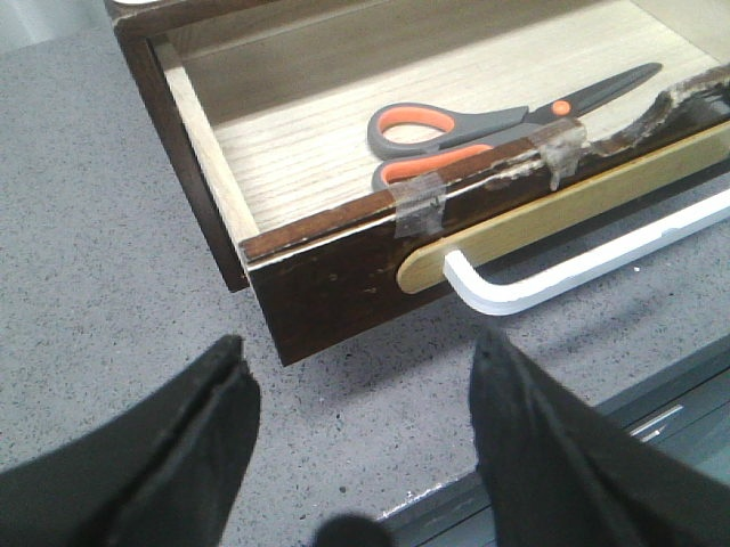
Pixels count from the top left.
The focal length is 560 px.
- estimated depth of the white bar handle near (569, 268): 0.219 metres
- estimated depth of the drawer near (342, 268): 0.205 metres
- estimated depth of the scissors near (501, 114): 0.312 metres
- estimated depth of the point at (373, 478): 0.319 metres
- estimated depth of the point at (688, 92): 0.225 metres
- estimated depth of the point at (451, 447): 0.326 metres
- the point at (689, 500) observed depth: 0.064 metres
